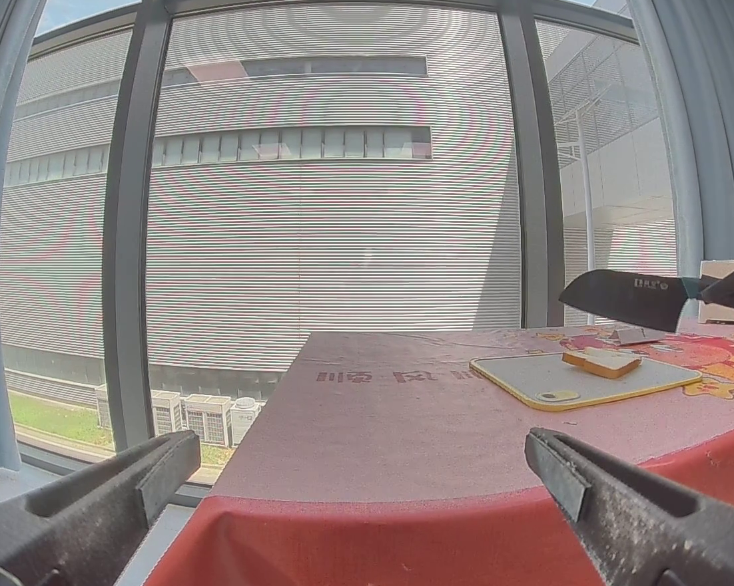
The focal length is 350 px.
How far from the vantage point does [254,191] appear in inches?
45.83

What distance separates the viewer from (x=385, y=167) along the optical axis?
1175 mm

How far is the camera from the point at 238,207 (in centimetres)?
116.6

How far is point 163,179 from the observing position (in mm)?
1149

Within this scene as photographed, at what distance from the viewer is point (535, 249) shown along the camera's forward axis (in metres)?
1.115

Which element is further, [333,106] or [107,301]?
[333,106]

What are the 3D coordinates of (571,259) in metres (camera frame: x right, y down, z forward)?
(0.743, -0.112, 1.158)

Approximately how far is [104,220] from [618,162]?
6.340ft

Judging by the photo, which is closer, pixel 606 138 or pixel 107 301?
pixel 107 301

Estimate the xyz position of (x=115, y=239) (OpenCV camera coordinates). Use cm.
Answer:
(-84.8, -17.0, 99.4)

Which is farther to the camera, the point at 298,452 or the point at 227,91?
the point at 227,91

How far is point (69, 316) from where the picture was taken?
1140 mm

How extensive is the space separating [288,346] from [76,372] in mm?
941

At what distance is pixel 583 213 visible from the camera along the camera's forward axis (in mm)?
1156

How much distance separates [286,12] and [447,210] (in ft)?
3.390

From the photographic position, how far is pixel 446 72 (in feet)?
3.796

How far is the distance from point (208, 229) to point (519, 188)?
115.0 cm

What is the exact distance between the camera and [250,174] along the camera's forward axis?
3.801ft

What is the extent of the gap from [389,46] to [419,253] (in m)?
0.810

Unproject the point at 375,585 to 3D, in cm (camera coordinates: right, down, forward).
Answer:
(0.7, 15.8, 15.5)

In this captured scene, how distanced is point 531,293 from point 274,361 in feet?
3.069
